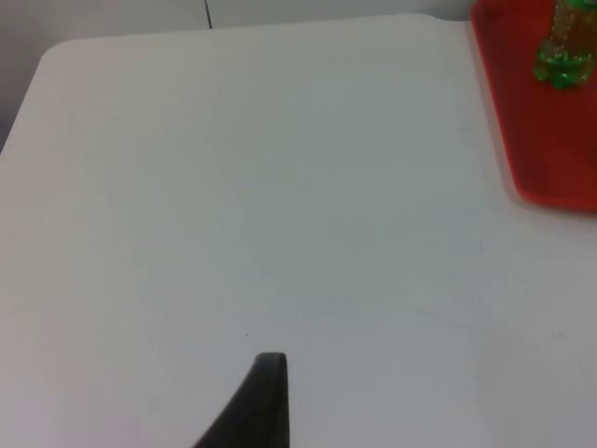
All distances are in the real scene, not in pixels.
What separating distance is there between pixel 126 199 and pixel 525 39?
1.628 ft

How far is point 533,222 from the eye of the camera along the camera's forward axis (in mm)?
506

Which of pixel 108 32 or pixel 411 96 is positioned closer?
pixel 411 96

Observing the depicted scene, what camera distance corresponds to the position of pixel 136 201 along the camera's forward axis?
549mm

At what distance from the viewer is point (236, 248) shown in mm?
505

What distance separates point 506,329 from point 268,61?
0.422 m

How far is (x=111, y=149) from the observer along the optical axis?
0.598 m

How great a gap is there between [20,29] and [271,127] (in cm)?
36.5

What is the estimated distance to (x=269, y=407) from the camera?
10.0 centimetres

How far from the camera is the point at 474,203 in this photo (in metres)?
0.524

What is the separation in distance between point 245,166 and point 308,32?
248 mm

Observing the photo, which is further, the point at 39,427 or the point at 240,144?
the point at 240,144

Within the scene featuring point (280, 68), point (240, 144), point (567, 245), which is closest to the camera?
point (567, 245)

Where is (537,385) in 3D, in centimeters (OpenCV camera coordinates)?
(16.7, 10.7, 41.0)

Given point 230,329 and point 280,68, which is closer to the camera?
point 230,329

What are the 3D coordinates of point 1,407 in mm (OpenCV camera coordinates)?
(-219, 126, 421)

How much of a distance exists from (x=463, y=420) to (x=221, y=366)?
17.7 cm

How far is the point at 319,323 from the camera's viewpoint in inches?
17.77

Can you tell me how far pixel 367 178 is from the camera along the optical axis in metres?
0.552

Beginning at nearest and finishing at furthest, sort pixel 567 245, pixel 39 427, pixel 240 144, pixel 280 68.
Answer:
pixel 39 427
pixel 567 245
pixel 240 144
pixel 280 68

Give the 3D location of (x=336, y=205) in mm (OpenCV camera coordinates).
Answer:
(32, -27, 531)

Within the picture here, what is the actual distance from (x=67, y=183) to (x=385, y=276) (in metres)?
0.327

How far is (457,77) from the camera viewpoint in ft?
2.121
